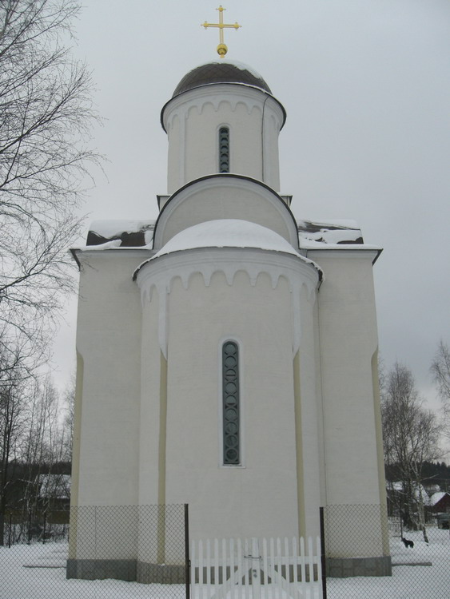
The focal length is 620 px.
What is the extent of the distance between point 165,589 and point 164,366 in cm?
401

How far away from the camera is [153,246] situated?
14.2 m

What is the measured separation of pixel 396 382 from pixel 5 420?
19.6 metres

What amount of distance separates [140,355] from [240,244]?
347 centimetres

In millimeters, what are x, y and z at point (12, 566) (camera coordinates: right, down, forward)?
(-4923, 6191, 14359)

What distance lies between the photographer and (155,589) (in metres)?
10.9

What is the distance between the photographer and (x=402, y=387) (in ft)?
106

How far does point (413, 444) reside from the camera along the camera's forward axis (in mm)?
27828

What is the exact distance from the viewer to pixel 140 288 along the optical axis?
13734 millimetres

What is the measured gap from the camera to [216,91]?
1677 centimetres

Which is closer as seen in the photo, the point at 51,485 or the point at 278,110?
the point at 278,110

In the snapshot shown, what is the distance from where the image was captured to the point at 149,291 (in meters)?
13.1

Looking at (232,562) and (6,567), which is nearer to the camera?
(232,562)

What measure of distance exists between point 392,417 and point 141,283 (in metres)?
20.3

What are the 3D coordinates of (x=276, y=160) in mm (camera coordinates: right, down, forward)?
(1446, -3883, 17266)

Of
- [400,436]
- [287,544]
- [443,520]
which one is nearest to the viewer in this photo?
[287,544]

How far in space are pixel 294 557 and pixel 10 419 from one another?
18.9 meters

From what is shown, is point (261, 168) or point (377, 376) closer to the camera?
point (377, 376)

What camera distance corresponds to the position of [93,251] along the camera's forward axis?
14.2m

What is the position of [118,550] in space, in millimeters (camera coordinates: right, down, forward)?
(-2147, 5076, 12523)

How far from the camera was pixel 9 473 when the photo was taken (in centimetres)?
4044

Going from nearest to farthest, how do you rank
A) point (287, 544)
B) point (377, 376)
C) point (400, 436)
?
point (287, 544), point (377, 376), point (400, 436)

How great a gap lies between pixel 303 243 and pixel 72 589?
871 cm
